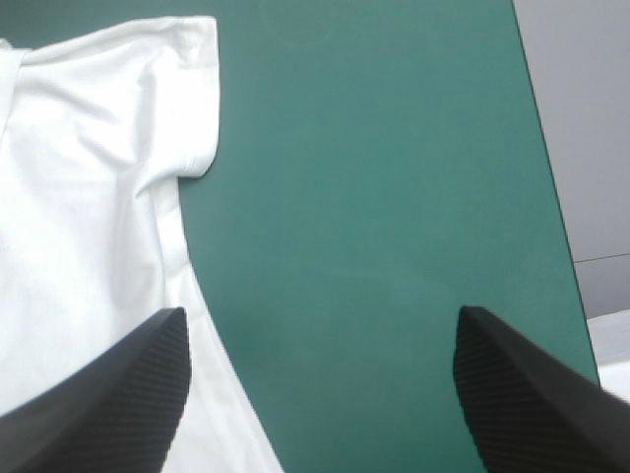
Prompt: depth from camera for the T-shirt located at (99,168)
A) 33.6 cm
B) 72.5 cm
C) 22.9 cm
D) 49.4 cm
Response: A

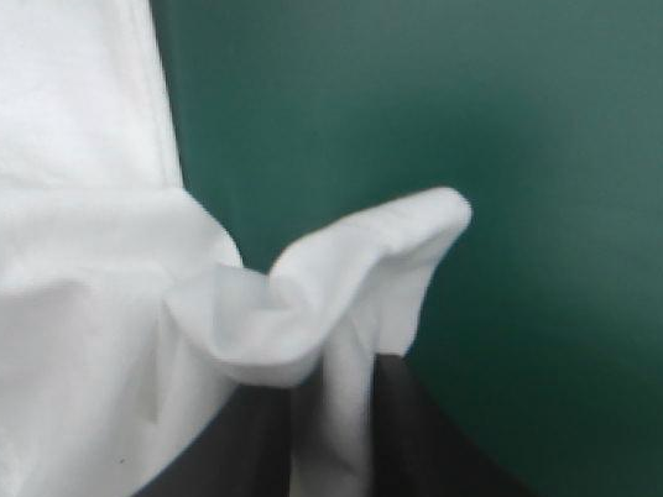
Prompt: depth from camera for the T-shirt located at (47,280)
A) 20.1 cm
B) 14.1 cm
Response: B

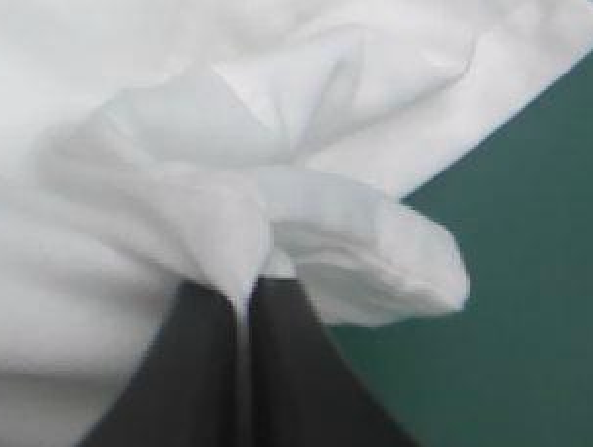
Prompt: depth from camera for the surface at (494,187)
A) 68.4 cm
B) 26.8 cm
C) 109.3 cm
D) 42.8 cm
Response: B

